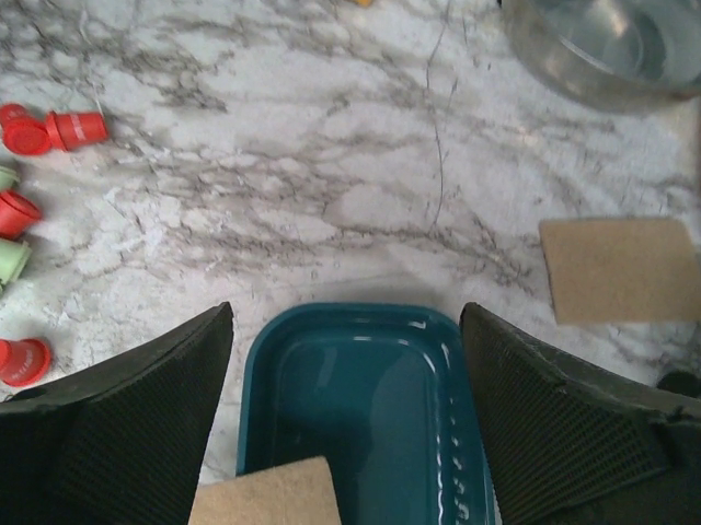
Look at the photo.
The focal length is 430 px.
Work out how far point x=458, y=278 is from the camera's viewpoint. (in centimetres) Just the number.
39
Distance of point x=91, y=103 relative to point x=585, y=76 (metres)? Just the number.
0.47
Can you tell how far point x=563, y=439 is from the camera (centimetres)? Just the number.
8
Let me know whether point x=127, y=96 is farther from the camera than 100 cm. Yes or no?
No.
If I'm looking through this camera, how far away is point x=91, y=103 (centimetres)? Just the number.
41
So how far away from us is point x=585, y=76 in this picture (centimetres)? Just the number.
41
